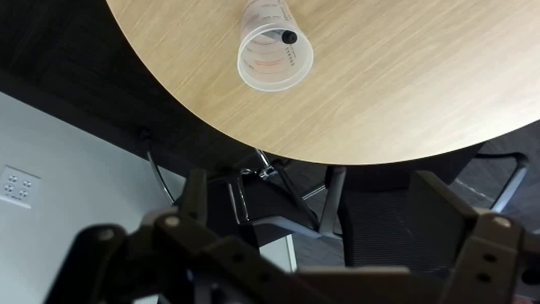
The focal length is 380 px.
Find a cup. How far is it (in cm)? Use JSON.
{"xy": [261, 11], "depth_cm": 46.1}
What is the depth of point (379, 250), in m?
1.223
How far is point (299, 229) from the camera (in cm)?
124.4
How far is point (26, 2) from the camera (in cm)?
119.0
